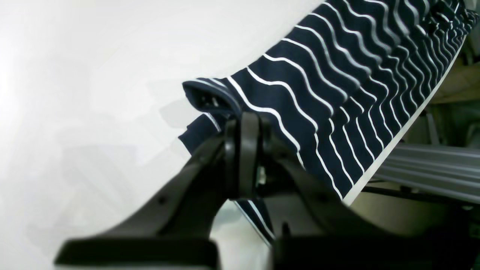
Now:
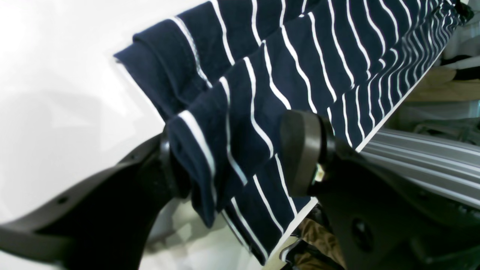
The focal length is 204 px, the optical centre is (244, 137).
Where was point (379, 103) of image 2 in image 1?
[385, 126]
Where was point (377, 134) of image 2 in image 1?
[399, 150]
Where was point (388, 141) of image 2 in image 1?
[407, 156]
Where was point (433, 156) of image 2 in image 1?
[454, 166]
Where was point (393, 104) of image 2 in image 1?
[402, 123]
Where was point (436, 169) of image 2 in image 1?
[459, 178]
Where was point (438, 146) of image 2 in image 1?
[458, 155]
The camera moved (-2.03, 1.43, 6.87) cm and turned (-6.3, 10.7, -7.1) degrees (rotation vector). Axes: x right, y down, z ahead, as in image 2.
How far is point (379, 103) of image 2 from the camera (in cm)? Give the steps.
Match in image 1: (385, 126)
Lens distortion: small
Corrected for the turn = (385, 126) rotated by (6.3, -10.7, 7.1) degrees = (337, 119)
Shift in x = 337 − 379 = -42 px
Pixels from centre = 337 − 244 = 93 px
Depth = (focal length × move right − pixels from centre × move ahead) / shift = (204 × (-2.03) − 93 × 6.87) / (-42) = (-414.12 − 638.91) / (-42) = -1053.03 / (-42) = 25.1 cm
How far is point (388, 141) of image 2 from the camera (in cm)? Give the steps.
Match in image 1: (407, 156)
Lens distortion: small
Corrected for the turn = (407, 156) rotated by (6.3, -10.7, 7.1) degrees = (349, 148)
Shift in x = 349 − 388 = -39 px
Pixels from centre = 349 − 244 = 105 px
Depth = (focal length × move right − pixels from centre × move ahead) / shift = (204 × (-2.03) − 105 × 6.87) / (-39) = (-414.12 − 721.35) / (-39) = -1135.47 / (-39) = 29.1 cm
